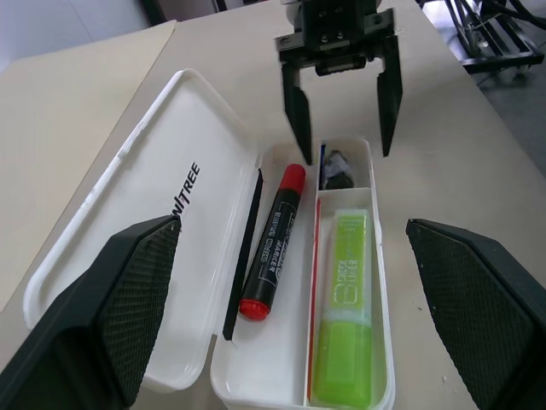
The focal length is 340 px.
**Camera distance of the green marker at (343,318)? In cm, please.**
Looks like 17.3 centimetres.

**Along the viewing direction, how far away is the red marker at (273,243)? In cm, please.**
Its depth is about 21.4 centimetres.

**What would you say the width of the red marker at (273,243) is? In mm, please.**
That'd be about 18 millimetres.

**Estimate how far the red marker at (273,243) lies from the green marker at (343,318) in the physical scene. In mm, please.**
It's about 64 millimetres.

